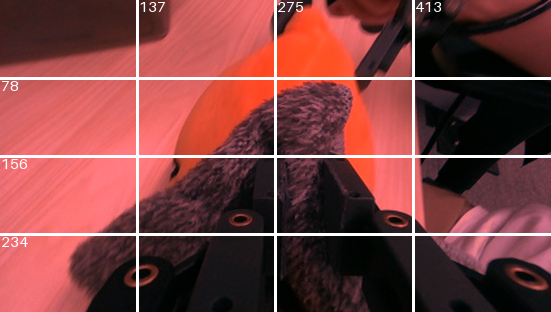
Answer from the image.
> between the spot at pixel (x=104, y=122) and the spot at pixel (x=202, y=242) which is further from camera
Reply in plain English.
Of the spot at pixel (x=104, y=122) and the spot at pixel (x=202, y=242), the more remote from the camera is the spot at pixel (x=104, y=122).
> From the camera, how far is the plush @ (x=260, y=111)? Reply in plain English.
Measured from the camera, the plush @ (x=260, y=111) is 4.1 inches away.
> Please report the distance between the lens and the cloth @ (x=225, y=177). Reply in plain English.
The distance between the lens and the cloth @ (x=225, y=177) is 3.7 inches.
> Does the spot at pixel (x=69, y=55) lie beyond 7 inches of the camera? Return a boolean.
True
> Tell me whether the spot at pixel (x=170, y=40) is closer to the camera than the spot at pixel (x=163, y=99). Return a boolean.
False
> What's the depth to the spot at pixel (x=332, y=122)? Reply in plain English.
The spot at pixel (x=332, y=122) has a depth from the camera of 4.1 inches.
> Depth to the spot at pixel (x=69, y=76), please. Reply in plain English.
Measured from the camera, the spot at pixel (x=69, y=76) is 9.7 inches away.
